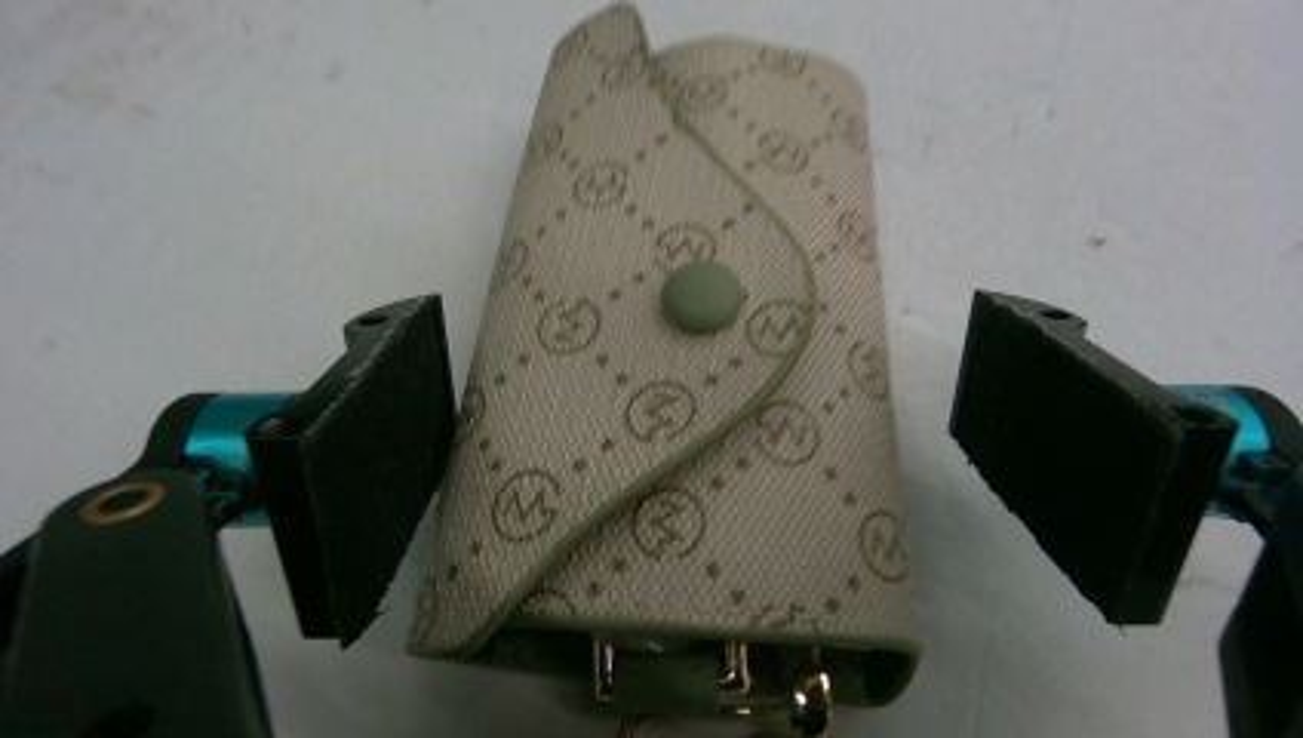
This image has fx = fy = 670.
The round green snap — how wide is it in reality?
1.0cm
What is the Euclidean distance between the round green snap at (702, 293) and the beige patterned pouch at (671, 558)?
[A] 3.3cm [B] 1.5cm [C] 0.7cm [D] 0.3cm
A
